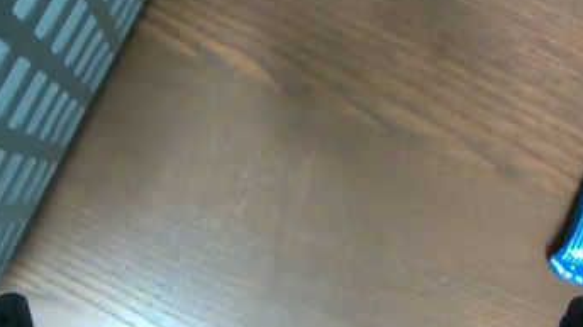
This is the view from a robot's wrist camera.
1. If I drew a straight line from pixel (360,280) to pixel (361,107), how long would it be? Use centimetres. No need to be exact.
about 12 centimetres
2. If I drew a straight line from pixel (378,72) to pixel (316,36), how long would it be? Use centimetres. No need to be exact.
about 5 centimetres
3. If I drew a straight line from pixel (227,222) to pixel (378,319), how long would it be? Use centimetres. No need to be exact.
about 12 centimetres
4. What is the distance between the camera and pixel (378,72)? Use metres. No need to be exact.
about 0.39 metres
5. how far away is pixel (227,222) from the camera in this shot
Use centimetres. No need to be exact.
about 37 centimetres
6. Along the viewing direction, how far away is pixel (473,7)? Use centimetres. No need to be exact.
about 40 centimetres
